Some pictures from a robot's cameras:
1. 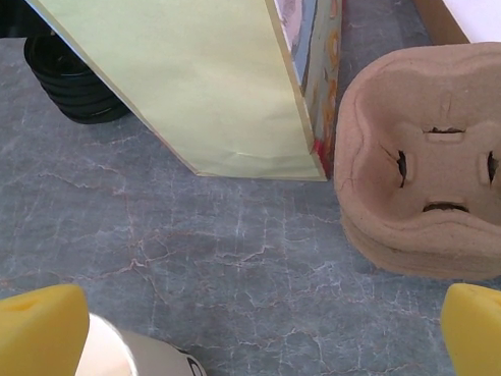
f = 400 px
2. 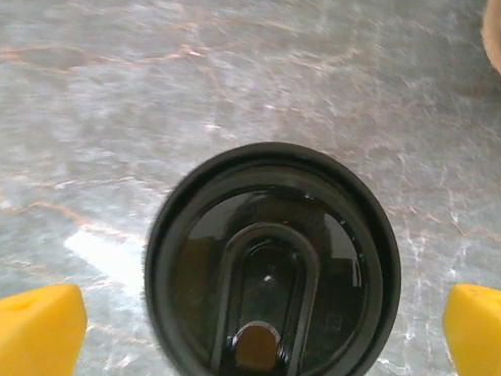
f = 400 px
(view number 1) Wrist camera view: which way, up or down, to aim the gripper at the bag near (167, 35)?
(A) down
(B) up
(B) up

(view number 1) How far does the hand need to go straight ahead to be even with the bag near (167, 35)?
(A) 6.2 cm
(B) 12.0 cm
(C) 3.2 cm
(B) 12.0 cm

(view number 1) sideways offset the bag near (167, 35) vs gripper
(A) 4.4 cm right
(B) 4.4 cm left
(B) 4.4 cm left

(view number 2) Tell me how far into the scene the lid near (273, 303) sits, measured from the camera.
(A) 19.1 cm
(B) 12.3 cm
(B) 12.3 cm

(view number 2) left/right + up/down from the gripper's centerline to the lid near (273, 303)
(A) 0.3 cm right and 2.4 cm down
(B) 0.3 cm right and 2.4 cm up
(A) 0.3 cm right and 2.4 cm down

